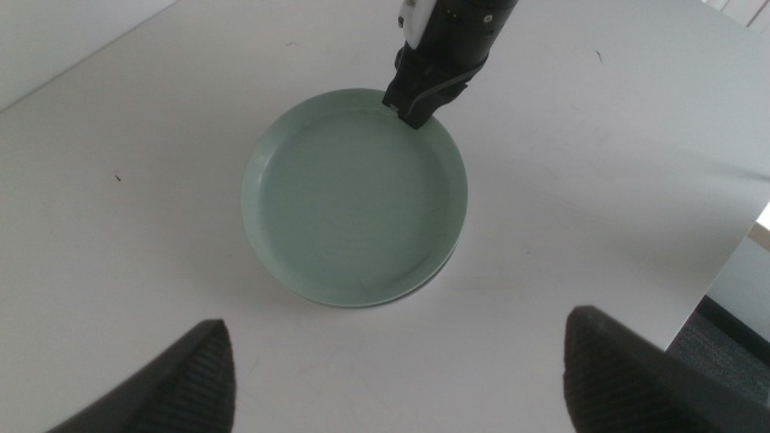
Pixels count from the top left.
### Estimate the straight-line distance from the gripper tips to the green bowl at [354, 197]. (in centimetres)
33.5 cm

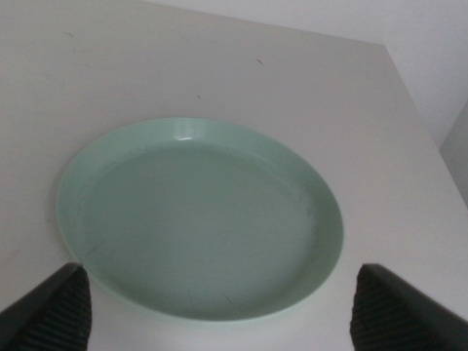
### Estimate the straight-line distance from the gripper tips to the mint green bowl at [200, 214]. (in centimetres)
19.4 cm

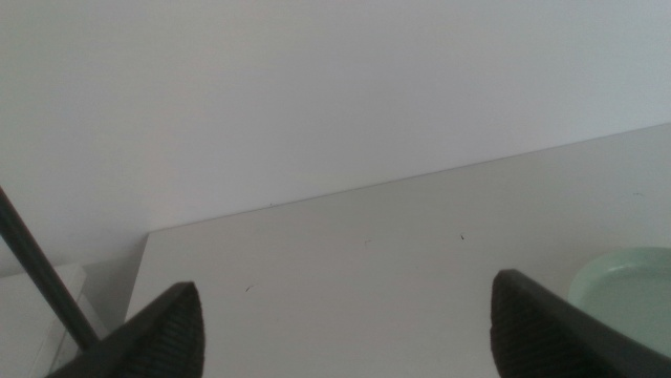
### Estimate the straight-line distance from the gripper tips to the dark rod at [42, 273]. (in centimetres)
42.3 cm

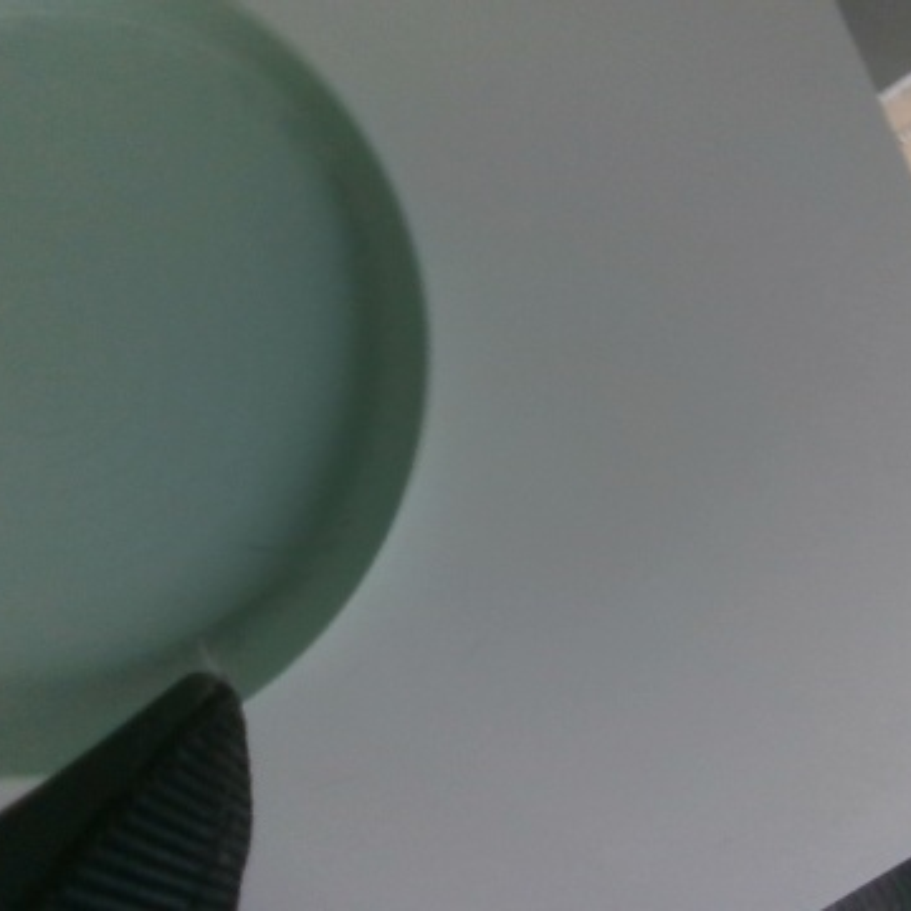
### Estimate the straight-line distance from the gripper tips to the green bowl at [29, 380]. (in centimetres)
22.0 cm

